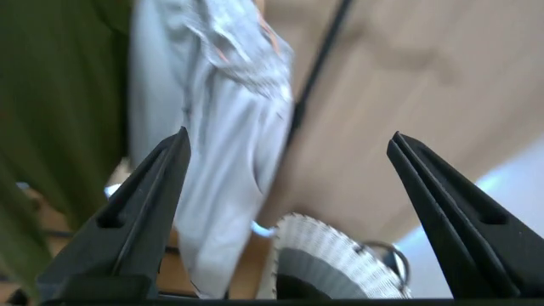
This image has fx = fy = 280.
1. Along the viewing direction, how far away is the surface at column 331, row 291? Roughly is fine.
95 centimeters
